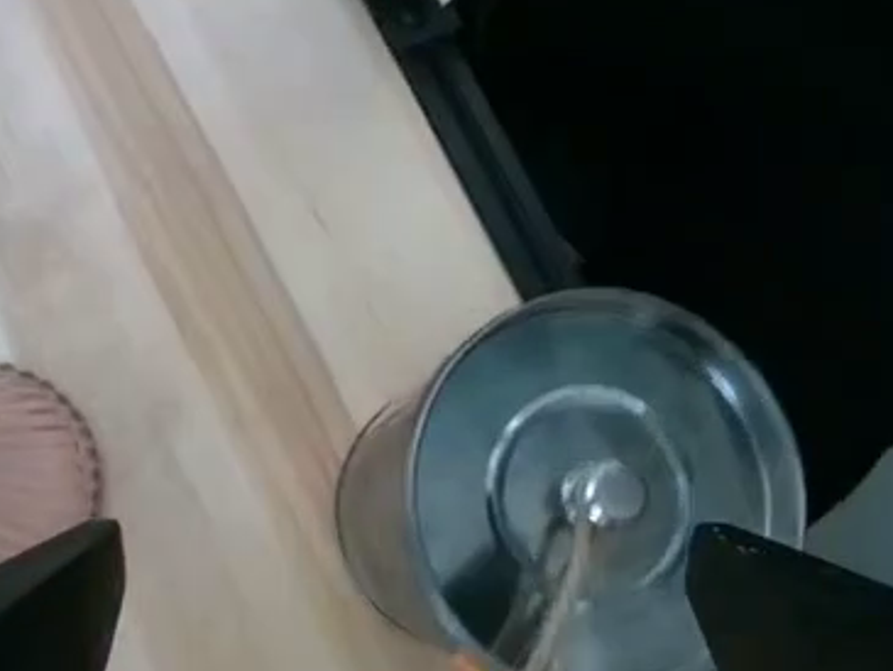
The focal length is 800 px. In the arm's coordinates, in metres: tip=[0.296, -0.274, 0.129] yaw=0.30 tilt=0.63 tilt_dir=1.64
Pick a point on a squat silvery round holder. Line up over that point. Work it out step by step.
Squat silvery round holder: pixel (578, 493)
Spot straight below the gripper: (310, 590)
Error right in the image: about 0.035 m
Error up in the image: about 0.012 m
Image right, in the arm's axes = (cos(yaw), sin(yaw)) = (cos(0.30), sin(0.30)) = (0.955, 0.296)
Image up, in the arm's axes = (-sin(yaw), cos(yaw)) = (-0.296, 0.955)
Move = error right * image right + error up * image up = 0.035 * (0.955, 0.296) + 0.012 * (-0.296, 0.955) = (0.030, 0.022) m
Goal = tip + move = (0.296, -0.274) + (0.030, 0.022) = (0.326, -0.252) m
Distance to move = sqrt(0.030^2 + 0.022^2) = 0.037 m
Lined up already (within 0.02 m)? 0.037 >= 0.02, so no
